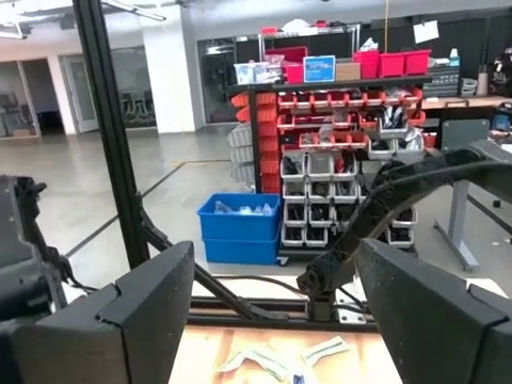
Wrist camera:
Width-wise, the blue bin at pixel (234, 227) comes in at 54 centimeters.
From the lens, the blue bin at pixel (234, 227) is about 237 centimeters away.
